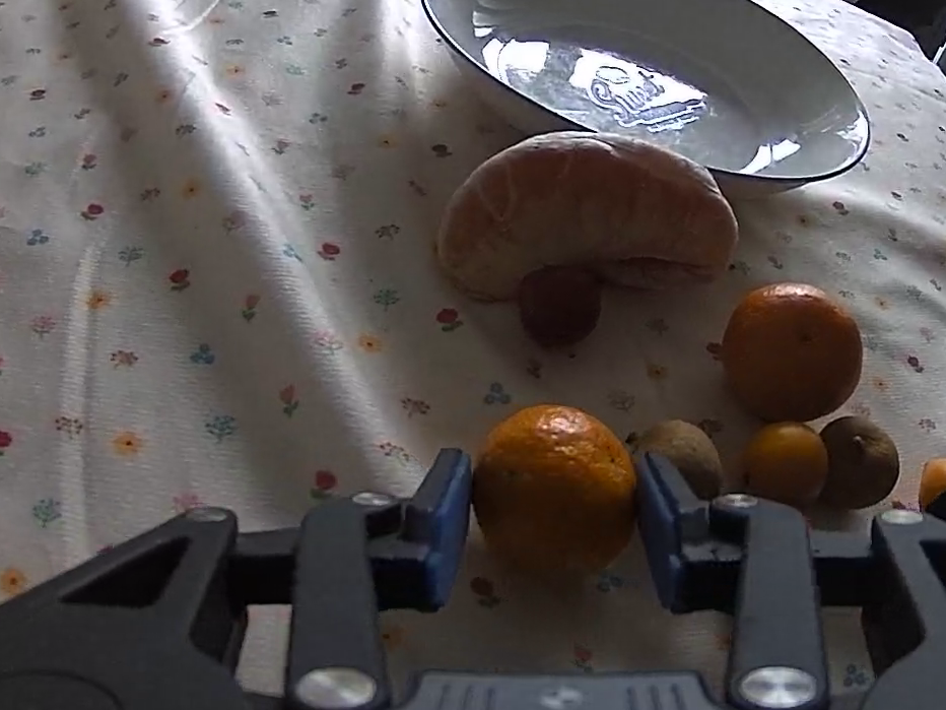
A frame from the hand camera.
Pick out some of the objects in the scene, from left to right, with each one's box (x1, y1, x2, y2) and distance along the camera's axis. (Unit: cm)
pale pink bread roll: [436, 132, 738, 300], 22.6 cm
brown round nut: [518, 266, 601, 347], 21.8 cm
brown round nut: [633, 419, 724, 500], 18.5 cm
brown round nut: [821, 415, 899, 510], 20.0 cm

